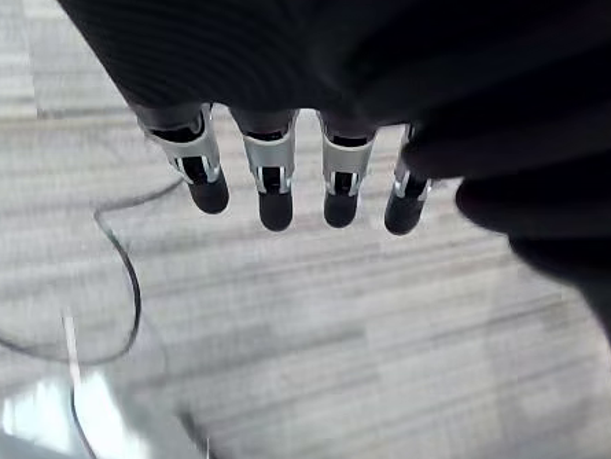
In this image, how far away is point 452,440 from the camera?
570 millimetres

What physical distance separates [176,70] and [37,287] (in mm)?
542

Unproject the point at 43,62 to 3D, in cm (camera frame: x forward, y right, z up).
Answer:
(62.9, -35.5, 22.7)

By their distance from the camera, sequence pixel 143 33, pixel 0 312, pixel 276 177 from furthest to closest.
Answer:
pixel 0 312 > pixel 276 177 > pixel 143 33

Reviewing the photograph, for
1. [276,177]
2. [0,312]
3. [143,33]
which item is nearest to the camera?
[143,33]

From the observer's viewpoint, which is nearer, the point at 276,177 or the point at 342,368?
the point at 276,177

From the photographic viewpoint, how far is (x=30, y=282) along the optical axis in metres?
0.535

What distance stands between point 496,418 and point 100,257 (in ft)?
1.972

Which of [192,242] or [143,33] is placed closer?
[143,33]

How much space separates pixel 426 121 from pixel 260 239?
54.8cm

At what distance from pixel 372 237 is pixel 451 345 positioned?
0.209 meters

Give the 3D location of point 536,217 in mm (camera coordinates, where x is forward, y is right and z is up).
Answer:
(64, 38, 2)

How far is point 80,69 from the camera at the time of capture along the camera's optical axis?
635 mm

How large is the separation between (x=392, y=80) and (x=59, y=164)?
24.45 inches

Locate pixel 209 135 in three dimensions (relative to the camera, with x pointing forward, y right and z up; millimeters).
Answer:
(143, -31, 31)

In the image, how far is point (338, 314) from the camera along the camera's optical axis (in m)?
0.608

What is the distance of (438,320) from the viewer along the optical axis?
0.625 metres

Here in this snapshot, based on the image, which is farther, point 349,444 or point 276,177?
point 349,444

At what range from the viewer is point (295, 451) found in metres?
0.541

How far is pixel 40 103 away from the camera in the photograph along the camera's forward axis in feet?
2.001

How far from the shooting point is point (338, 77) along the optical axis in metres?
0.075

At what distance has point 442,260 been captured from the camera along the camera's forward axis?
2.169 feet

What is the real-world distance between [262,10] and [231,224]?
54.9 cm
